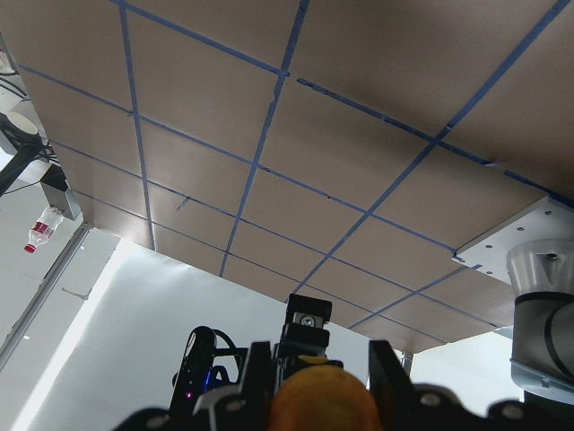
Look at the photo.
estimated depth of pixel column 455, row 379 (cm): 207.1
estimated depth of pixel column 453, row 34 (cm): 46.2
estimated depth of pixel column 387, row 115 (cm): 58.8
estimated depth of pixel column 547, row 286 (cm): 65.2
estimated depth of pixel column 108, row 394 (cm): 209.5
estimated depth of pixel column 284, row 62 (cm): 56.6
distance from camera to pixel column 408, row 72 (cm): 51.9
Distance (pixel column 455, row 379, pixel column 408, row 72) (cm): 196.3
